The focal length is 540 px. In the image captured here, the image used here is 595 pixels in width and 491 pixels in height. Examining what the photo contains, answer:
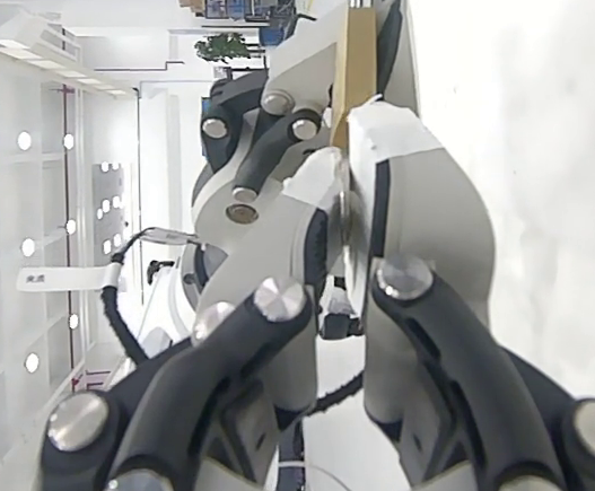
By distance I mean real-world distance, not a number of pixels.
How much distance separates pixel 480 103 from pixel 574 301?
0.142 metres

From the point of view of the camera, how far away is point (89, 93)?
5733 millimetres

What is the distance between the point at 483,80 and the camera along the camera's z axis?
32.9 cm

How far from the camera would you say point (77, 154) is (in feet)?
19.065

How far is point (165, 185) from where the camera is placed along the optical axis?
19.183ft

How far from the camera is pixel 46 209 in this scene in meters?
5.465

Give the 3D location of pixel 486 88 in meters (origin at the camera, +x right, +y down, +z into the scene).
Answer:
(0.121, -0.099, 0.327)

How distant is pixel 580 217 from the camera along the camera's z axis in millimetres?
250

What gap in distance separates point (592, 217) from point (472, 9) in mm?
169

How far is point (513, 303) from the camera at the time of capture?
33.1cm

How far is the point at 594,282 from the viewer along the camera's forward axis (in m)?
0.248

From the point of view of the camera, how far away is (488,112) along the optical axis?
328 millimetres

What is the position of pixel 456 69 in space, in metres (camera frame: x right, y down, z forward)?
(0.116, -0.127, 0.371)

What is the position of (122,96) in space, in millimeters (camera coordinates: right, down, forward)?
(-1850, -1608, 5686)
